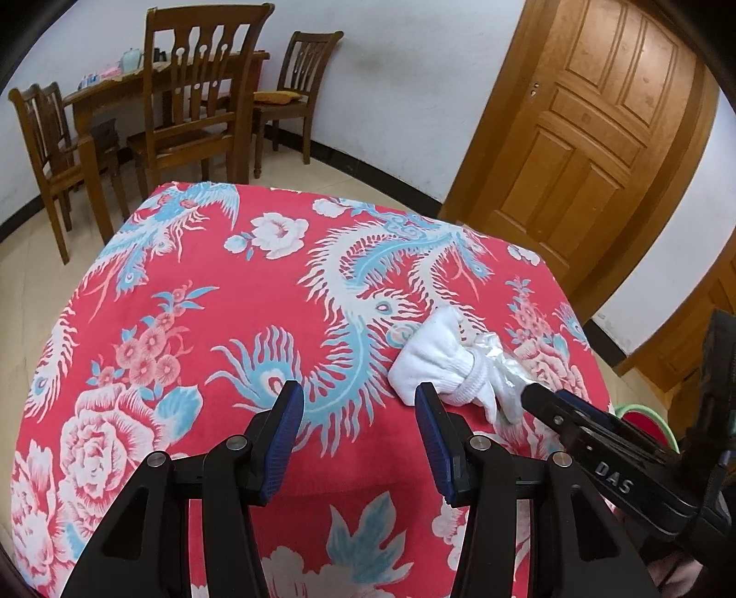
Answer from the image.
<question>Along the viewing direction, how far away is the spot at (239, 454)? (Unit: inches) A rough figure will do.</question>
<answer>3</answer>
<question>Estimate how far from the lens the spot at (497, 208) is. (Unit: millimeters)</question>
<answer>1374</answer>
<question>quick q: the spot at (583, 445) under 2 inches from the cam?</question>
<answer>No</answer>
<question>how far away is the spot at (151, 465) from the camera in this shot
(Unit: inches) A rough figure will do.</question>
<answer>2</answer>
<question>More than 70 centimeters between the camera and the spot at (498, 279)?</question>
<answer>No</answer>
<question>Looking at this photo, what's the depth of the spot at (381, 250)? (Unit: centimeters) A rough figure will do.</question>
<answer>28</answer>
